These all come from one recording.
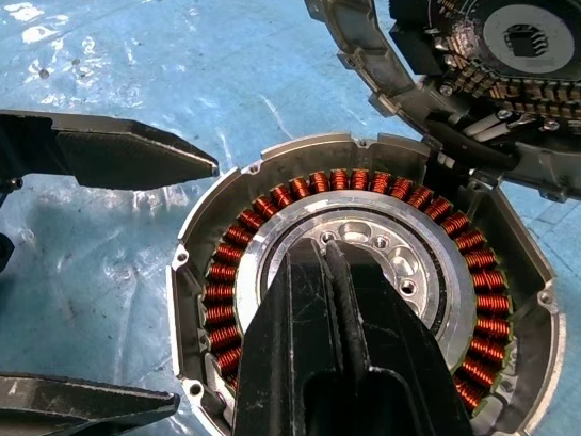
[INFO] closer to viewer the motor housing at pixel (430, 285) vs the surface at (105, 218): motor housing at pixel (430, 285)
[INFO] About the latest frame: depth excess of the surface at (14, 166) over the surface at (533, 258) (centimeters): 3
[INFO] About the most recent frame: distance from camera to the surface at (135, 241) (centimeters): 16
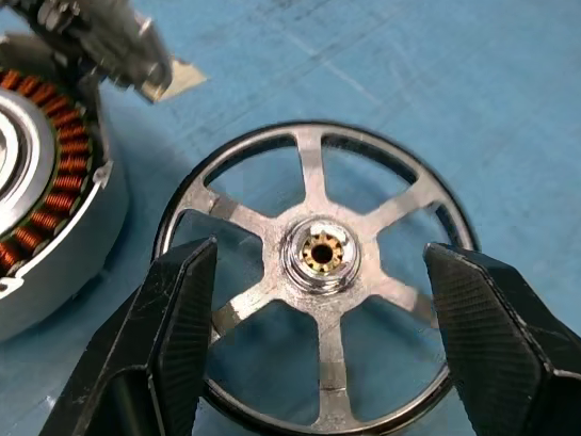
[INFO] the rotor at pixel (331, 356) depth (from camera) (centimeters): 11
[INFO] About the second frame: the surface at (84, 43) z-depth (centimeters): 11
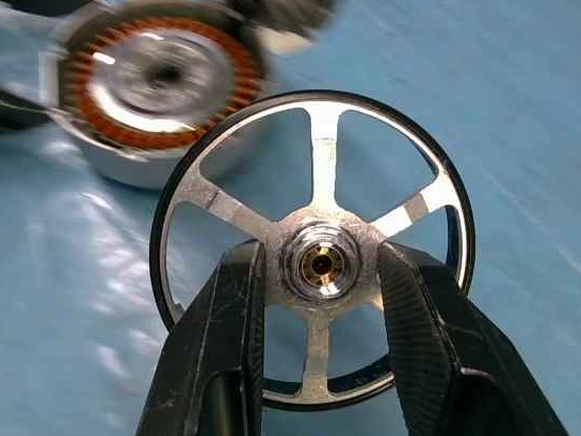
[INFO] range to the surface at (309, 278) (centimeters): 10
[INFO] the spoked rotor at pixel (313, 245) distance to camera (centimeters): 10
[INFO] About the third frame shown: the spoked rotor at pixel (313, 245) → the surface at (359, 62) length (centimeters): 16
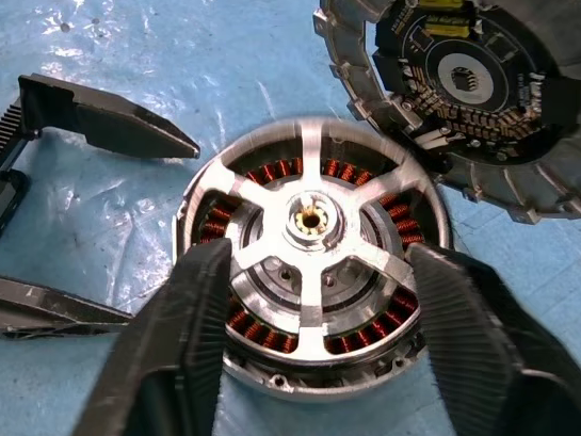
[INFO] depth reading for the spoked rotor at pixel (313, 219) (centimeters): 14
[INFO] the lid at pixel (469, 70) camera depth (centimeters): 10
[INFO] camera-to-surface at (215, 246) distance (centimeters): 9
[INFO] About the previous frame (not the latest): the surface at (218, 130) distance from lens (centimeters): 10
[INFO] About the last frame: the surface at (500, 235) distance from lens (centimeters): 18
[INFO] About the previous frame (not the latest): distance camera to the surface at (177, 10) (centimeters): 19
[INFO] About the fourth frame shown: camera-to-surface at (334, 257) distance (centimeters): 13
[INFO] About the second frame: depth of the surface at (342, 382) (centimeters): 11
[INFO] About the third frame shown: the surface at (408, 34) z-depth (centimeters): 24
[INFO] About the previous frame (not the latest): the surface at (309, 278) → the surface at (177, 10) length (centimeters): 15
